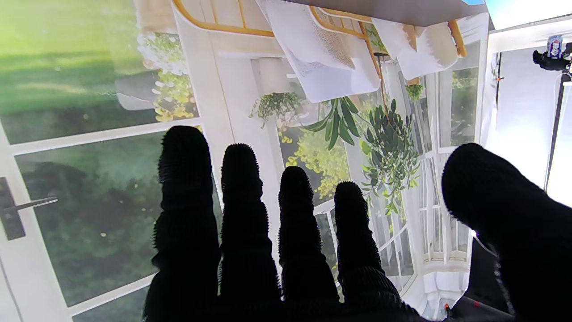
Determine the distance from the point at (65,169) to the point at (457,72). Measure in centimeters.
Answer:
Roughly 118.8 centimetres.
Which has the larger distance to the camera, the point at (457,72) or the point at (96,224)?
Answer:
The point at (457,72).
What distance is the point at (476,74) from the camera at? Measure in centimeters.
Answer:
Roughly 92.7 centimetres.
How far off is the point at (74,200) from the point at (535,127)? Measure in centimeters.
Answer:
Roughly 363.7 centimetres.
What distance is the point at (153,201) from the camera at? Measure in centimeters.
Answer:
Roughly 34.9 centimetres.
21 centimetres: is the point at (74,200) farther than that from the camera? Reply YES or NO.
Answer:
YES.
How far do you reckon the point at (153,201) is from the point at (96,224)? Measure in centimeters.
Answer:
Roughly 7.0 centimetres.
What's the distance from my viewpoint to the point at (65,169)? Measure in centimeters.
Answer:
Roughly 30.0 centimetres.
